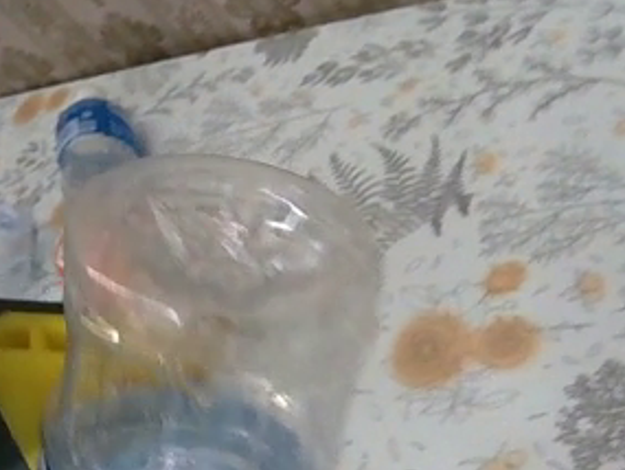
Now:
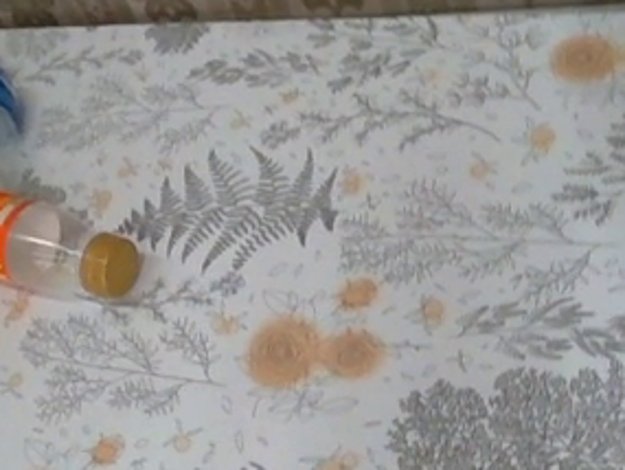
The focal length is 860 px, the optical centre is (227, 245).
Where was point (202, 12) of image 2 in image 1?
[308, 17]
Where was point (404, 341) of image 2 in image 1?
[562, 322]
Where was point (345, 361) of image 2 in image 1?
[499, 351]
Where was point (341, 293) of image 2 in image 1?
[485, 280]
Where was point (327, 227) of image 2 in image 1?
[463, 212]
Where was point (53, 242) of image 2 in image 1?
hidden
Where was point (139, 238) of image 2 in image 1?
hidden
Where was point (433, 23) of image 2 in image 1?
out of view
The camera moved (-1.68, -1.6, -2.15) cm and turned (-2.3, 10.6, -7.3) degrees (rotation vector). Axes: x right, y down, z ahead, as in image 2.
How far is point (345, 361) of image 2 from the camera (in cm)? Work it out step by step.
In image 1: (499, 351)
Lens distortion: small
Without the rotation = (499, 351) rotated by (2.3, -10.6, 7.3) degrees = (319, 335)
Parallax in x = 319 - 345 = -26 px
Pixels from centre = 319 - 227 = 92 px
Depth = (focal length · move right - pixels from centre · move ahead) / parallax = (860 · (-1.68) - 92 · (-2.15)) / (-26) = (-1444.8 - (-197.8)) / (-26) = -1247 / (-26) = 48.0 cm
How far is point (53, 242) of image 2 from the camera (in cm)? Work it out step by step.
In image 1: hidden, so can't triangulate
Depth ≈ 54.9 cm
